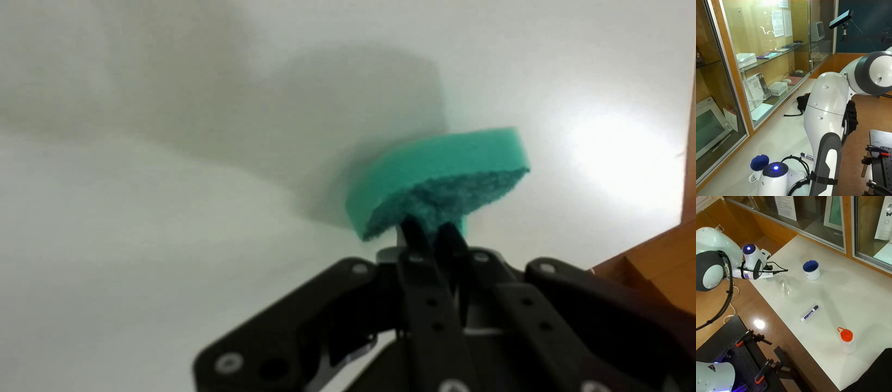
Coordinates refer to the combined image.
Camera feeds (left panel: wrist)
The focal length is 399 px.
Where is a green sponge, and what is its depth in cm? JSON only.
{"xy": [446, 157], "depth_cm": 13.3}
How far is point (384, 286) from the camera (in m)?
0.122
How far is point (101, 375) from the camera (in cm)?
21.9
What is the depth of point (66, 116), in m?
0.121
